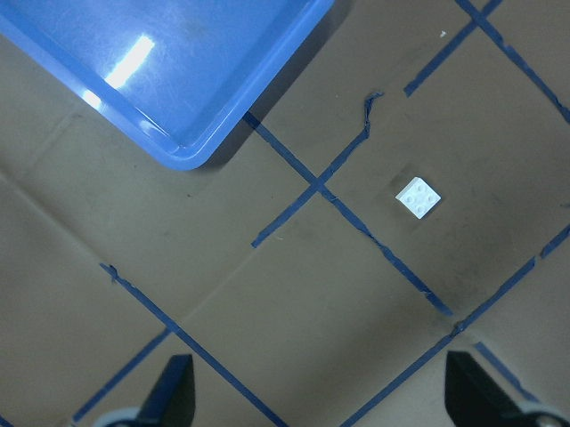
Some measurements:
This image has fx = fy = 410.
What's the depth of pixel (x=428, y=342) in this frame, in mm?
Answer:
~487 millimetres.
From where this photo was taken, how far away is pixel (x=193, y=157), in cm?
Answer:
~42.5 centimetres.
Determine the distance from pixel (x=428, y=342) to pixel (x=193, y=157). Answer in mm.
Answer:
~342 millimetres.
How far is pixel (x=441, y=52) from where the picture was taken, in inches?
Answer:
~17.1 inches.
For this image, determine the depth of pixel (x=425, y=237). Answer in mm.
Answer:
~466 millimetres.
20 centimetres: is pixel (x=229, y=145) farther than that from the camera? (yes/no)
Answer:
Yes.
